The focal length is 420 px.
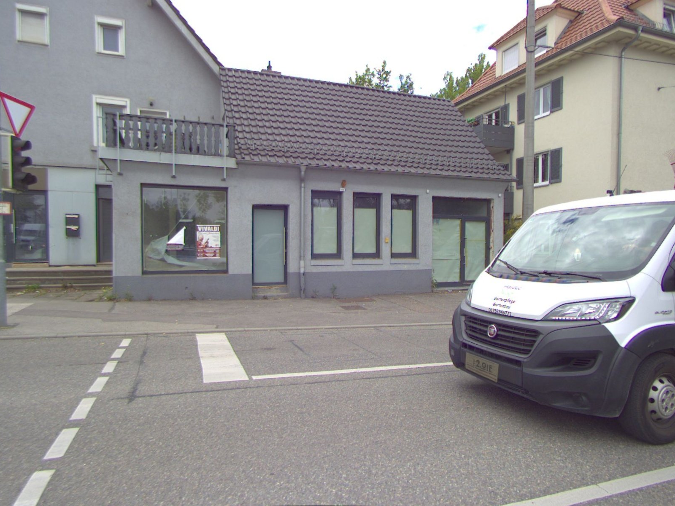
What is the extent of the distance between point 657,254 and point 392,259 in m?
9.09

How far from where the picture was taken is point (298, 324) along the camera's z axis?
784cm

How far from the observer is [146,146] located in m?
9.75

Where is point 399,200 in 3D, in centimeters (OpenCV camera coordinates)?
(191, -157, 1289)

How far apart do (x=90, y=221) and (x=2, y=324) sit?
293 inches

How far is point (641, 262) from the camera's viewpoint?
3.52 meters

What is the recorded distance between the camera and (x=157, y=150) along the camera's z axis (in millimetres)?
9845

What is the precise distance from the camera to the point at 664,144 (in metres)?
17.0

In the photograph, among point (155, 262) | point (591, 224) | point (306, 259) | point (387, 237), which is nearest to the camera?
point (591, 224)

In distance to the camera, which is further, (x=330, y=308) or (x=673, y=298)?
(x=330, y=308)

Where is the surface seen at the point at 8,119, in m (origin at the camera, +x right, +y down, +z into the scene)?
(-5.78, -2.25, 7.11)

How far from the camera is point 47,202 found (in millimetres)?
12656

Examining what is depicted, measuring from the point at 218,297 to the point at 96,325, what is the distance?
3547mm

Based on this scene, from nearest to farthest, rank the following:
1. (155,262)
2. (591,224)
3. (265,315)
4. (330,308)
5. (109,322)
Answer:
(591,224)
(109,322)
(265,315)
(330,308)
(155,262)

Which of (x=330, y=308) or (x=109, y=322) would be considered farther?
(x=330, y=308)

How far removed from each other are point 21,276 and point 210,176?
608cm

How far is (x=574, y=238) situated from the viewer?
16.9 feet

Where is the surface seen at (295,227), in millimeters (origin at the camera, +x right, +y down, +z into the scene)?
(-1158, -666, 11421)

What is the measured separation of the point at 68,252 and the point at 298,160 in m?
8.07

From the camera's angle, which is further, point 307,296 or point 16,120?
point 307,296

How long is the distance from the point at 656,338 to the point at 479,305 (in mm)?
1396

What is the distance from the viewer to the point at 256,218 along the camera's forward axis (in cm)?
1134

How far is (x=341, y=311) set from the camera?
9.20 metres
